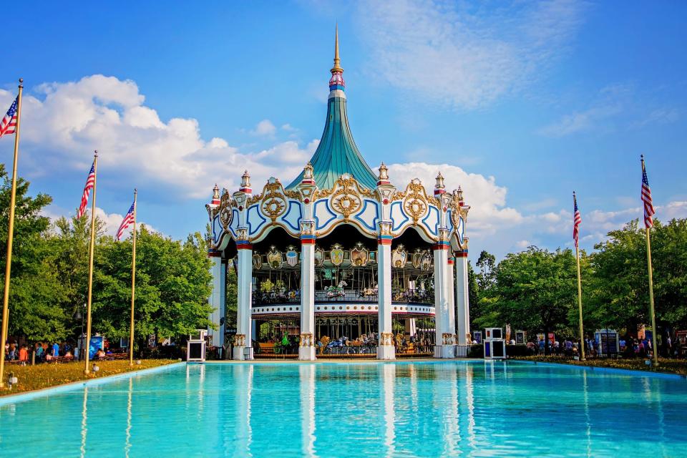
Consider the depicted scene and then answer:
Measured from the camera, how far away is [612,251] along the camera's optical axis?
128 feet

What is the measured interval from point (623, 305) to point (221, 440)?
1222 inches

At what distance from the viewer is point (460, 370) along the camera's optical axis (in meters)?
32.6

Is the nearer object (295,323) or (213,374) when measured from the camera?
(213,374)

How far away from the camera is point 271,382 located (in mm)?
25250

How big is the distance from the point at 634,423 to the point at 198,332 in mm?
38698

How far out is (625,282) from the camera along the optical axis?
36719 mm

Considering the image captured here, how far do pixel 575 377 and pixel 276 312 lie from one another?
2879cm

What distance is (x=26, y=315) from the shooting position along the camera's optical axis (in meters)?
35.8

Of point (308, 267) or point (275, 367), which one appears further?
point (308, 267)

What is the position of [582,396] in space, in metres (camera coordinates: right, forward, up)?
(6.53, 18.31, -4.59)

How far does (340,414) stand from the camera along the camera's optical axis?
14.7m

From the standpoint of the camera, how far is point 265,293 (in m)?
53.9

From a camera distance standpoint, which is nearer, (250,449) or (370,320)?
(250,449)

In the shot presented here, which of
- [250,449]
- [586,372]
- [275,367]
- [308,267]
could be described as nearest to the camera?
[250,449]

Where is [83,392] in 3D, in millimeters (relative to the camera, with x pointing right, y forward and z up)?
(-7939, 20438, -4991)

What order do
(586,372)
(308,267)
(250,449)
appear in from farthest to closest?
(308,267)
(586,372)
(250,449)

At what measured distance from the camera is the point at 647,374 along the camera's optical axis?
26250 millimetres

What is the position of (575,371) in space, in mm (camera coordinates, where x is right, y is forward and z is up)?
(10490, 30344, -6469)

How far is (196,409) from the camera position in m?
15.6

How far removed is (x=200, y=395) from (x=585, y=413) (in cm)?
1047

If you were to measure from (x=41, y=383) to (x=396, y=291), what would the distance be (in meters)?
34.4

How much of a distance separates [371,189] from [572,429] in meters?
39.2
